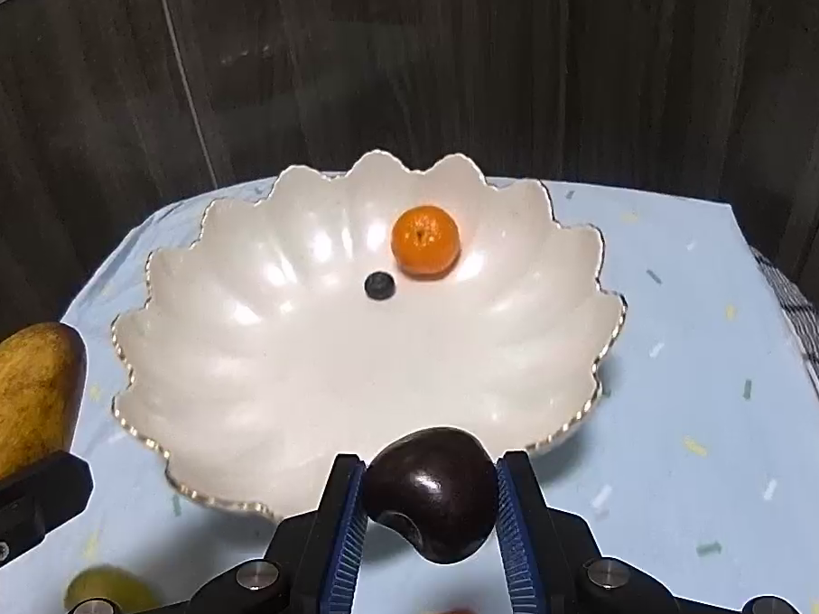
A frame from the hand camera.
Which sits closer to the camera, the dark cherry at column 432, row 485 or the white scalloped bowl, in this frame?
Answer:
the dark cherry
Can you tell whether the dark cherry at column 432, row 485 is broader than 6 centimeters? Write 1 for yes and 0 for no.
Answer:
0
